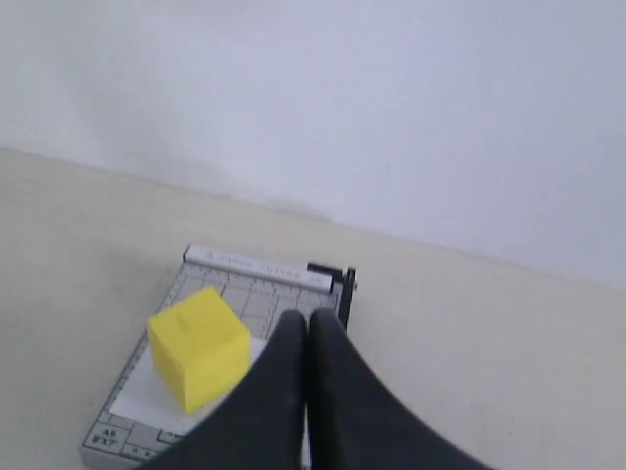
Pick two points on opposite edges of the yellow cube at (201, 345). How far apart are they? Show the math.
Real size: about 8.2 cm
Edge pixels: (160, 373), (240, 320)
Apparent size = sqrt((240 - 160)^2 + (373 - 320)^2) = 96 px
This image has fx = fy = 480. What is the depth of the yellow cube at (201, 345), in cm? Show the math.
Distance from the camera = focal length * real size / apparent size = 480 * 8.2 / 96 = 41.0 cm
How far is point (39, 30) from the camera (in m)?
0.58
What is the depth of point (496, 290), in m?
0.60
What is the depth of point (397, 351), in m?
0.52
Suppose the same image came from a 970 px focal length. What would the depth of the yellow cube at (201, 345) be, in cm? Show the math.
Distance from the camera = focal length * real size / apparent size = 970 * 8.2 / 96 = 82.9 cm
